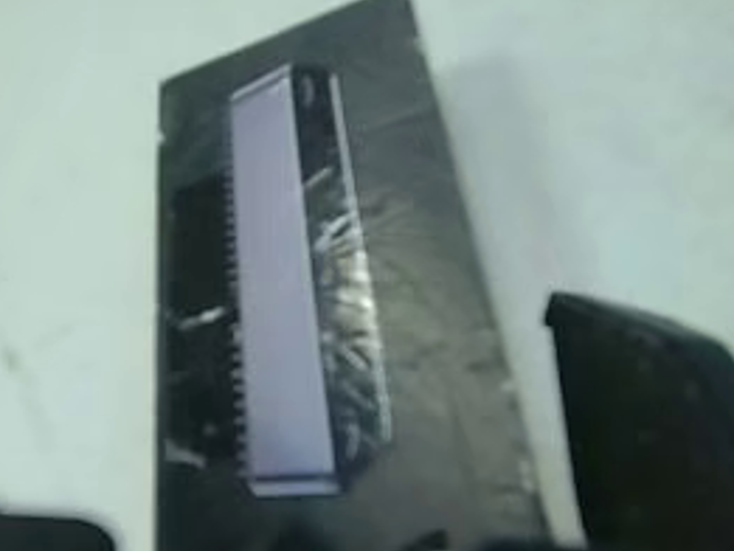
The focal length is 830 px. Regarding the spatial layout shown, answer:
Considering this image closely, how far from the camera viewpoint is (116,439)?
162 millimetres

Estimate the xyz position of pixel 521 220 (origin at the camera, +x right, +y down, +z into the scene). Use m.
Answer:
(0.028, -0.010, 0.165)

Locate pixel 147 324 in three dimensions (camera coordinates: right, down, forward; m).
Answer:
(-0.048, 0.011, 0.179)

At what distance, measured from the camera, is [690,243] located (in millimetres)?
150

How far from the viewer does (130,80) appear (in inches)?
9.20

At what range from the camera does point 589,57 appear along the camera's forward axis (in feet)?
0.603

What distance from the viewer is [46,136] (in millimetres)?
231

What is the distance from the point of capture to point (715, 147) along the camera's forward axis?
0.161m

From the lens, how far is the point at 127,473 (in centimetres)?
15.6

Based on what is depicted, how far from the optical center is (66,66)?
24.8cm

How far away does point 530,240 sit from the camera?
0.161 meters
